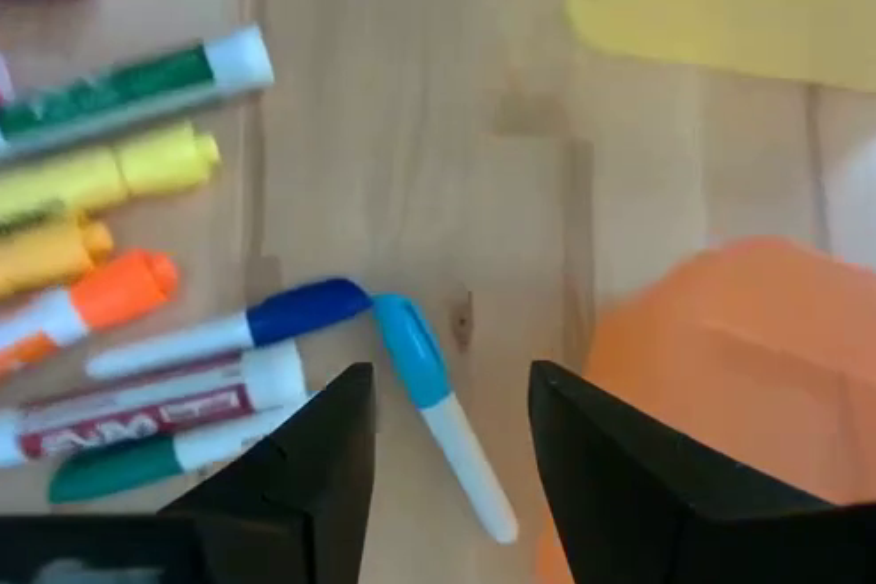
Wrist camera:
Q1. Where's the blue-capped marker at pixel column 408, row 339 relative to the claw, left or right?
A1. Left for the blue-capped marker at pixel column 408, row 339.

Q2. Along the approach direction, how far must the gripper still advance to reach the blue-capped marker at pixel column 408, row 339, in m?
A2. 0.070m along the approach axis.

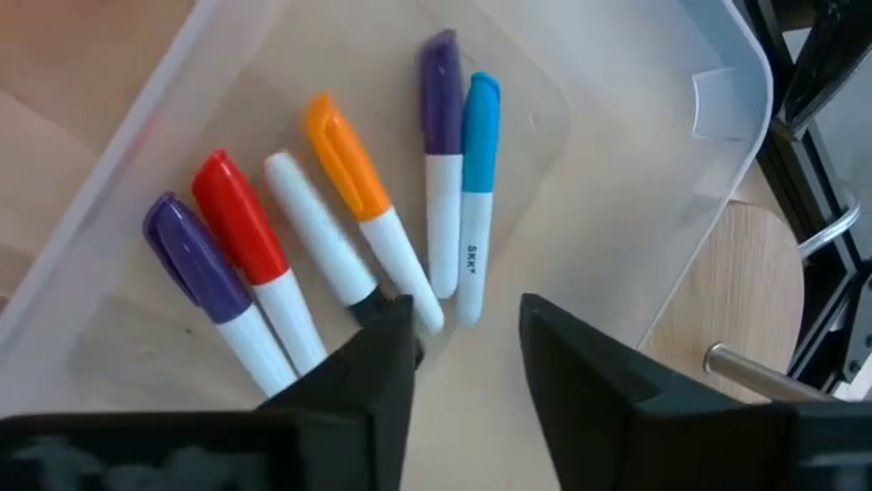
Q3. Where's the orange-capped marker at pixel column 346, row 164 relative to the claw, left or right?
A3. Left for the orange-capped marker at pixel column 346, row 164.

Q4. Along the approach direction, how far must the gripper still advance to reach the blue marker at pixel column 483, row 97, in m?
A4. 0.058m along the approach axis.

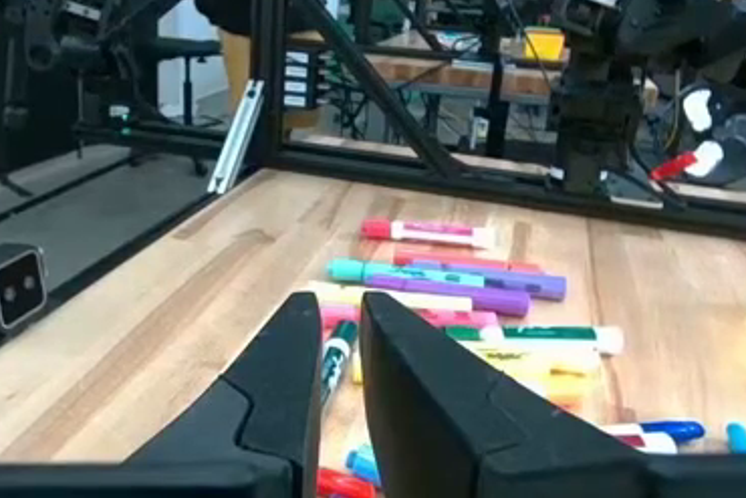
Q5. Where's the blue-capped marker at pixel column 738, row 430 relative to the claw, left or right?
A5. Right for the blue-capped marker at pixel column 738, row 430.

Q6. Along the approach direction, how far must the gripper still advance to reach the blue-capped marker at pixel column 738, row 430, in m?
A6. 0.201m along the approach axis.

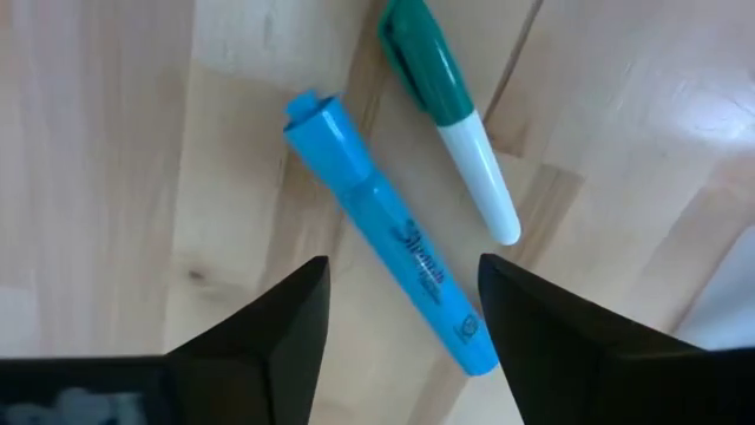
Q7. Where's the bright blue plastic marker at pixel column 321, row 131 relative to the claw, left or right?
A7. Left for the bright blue plastic marker at pixel column 321, row 131.

Q8. Along the approach direction, how far must the gripper still advance to reach the green-and-white marker at pixel column 420, row 58, in m?
A8. 0.011m along the approach axis.

